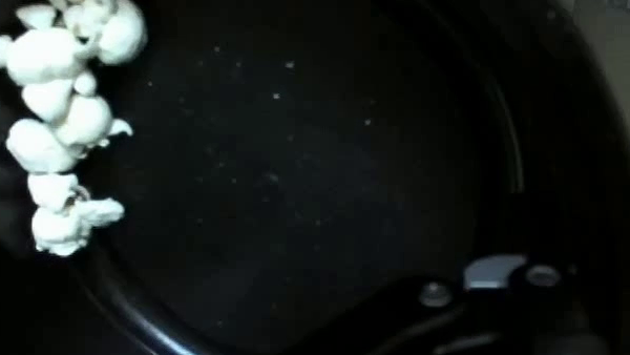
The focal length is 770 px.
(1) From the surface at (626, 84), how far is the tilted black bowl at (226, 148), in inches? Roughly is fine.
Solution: 24 in
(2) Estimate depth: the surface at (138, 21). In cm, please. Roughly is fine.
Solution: 19 cm
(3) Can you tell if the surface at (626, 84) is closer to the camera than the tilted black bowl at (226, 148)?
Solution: no
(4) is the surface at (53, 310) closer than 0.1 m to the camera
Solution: no
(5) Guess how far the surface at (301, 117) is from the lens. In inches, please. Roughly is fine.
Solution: 7 in
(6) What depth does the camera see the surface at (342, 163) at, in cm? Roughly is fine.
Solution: 19 cm
